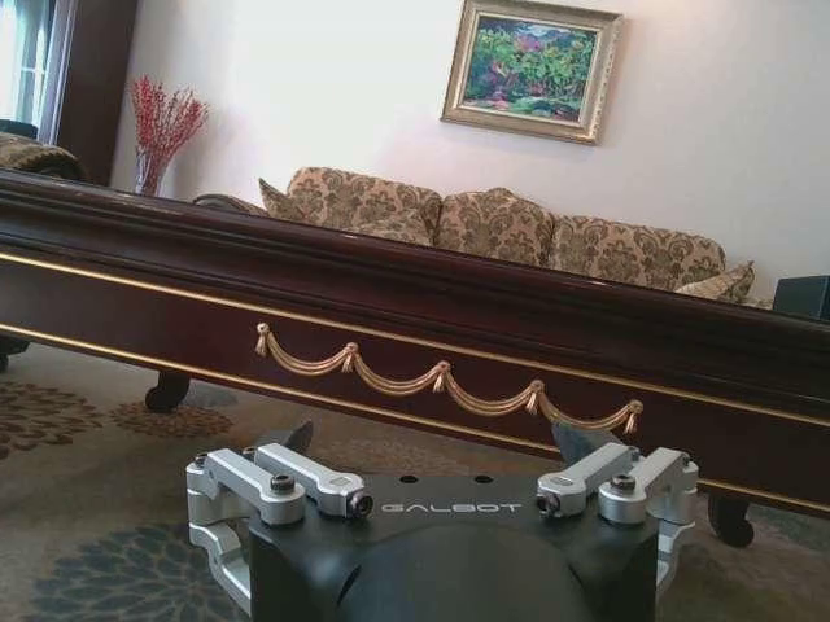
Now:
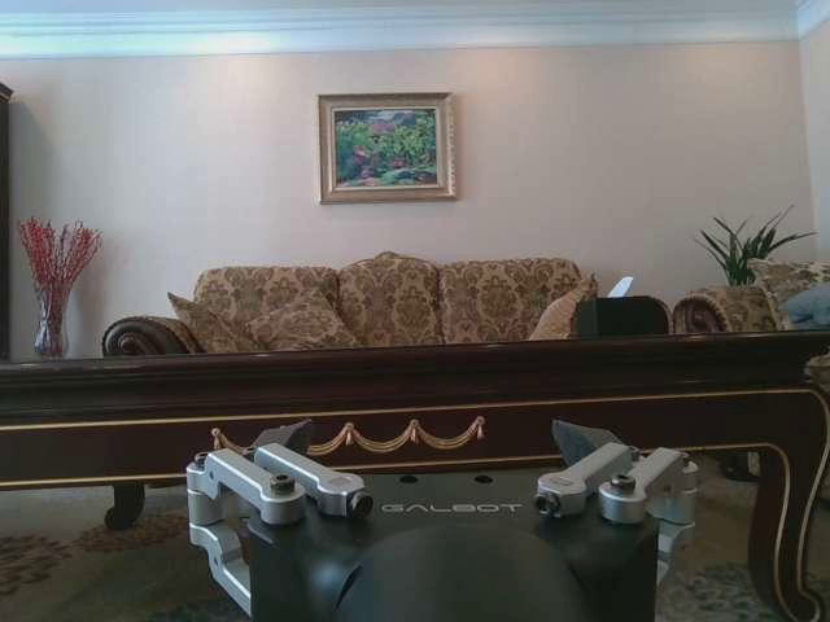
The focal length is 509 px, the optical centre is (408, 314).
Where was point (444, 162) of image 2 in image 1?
[591, 98]
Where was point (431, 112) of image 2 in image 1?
[591, 35]
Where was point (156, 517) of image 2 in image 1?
[197, 409]
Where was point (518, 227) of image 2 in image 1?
[659, 192]
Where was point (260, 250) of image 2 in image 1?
[364, 158]
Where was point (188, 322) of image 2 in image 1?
[273, 213]
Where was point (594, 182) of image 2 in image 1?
[771, 156]
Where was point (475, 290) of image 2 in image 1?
[593, 252]
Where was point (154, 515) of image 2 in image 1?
[196, 406]
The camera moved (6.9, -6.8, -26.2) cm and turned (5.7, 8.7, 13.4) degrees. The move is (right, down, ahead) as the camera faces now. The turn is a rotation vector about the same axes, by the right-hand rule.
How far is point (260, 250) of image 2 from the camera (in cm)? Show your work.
Match in image 1: (364, 158)
Lens distortion: small
With the camera's turn undone = (364, 158) rotated by (-5.7, -8.7, -13.4) degrees = (257, 231)
Parallax in y = 231 - 250 = -19 px
Pixels from centre = 231 - 314 = -83 px
Depth = (focal length * move down - pixels from centre * move ahead) / parallax = (509 * (-6.8) - (-83) * (-26.2)) / (-19) = (-3461.2 - 2174.6) / (-19) = -5635.8 / (-19) = 296.6 cm
